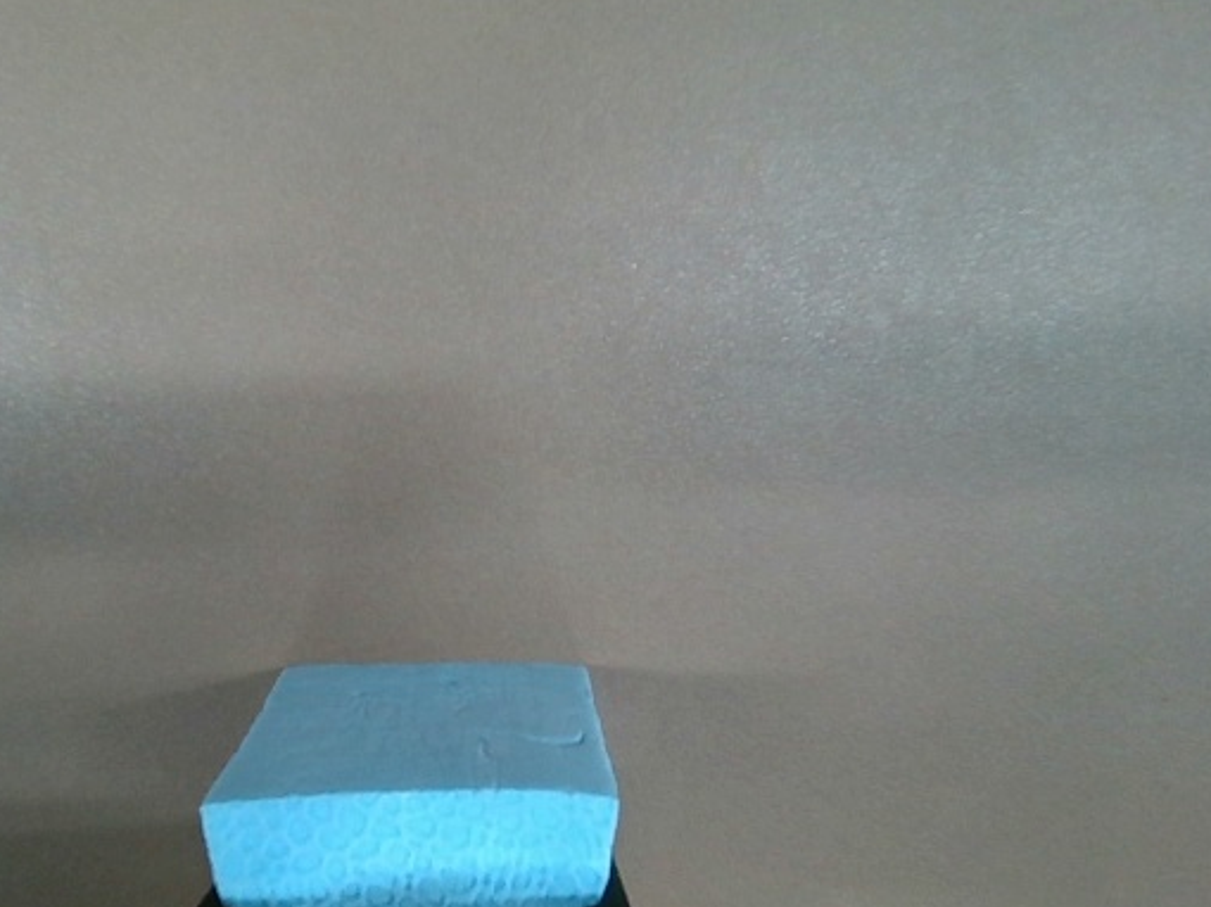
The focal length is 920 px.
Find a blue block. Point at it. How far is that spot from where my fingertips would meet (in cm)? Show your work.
Where the fingertips would meet: pixel (422, 882), depth ≈ 16.4 cm
Blue block: pixel (411, 817), depth ≈ 12.6 cm
Ahead = object depth − fingertip depth = 12.6 − 16.4 = -3.8 cm
Right of the fingertips ≈ 0.1 cm
Down from the fingertips ≈ -2.3 cm
Distance = √(ahead² + right² + down²) = √((-3.8)² + 0.1² + (-2.3)²) = 4.4 cm
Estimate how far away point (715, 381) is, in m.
0.174
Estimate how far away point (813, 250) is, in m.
0.170
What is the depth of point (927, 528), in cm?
17.9
